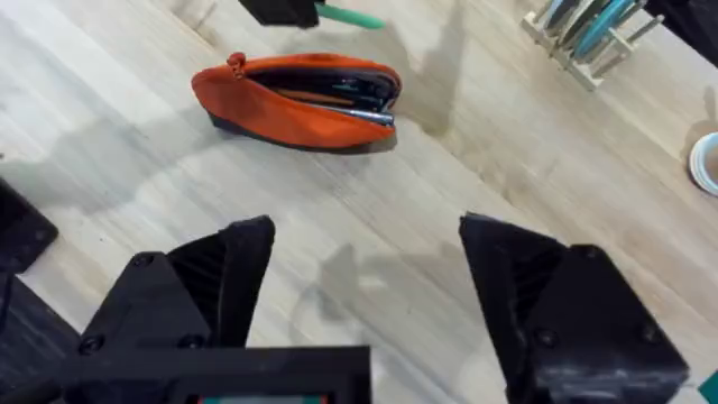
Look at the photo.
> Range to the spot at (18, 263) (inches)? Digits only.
18.7
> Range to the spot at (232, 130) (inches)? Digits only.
19.8
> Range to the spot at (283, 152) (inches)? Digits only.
19.9
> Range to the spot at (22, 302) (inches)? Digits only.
50.0
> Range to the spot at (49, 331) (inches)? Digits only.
49.8
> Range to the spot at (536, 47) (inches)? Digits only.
20.7
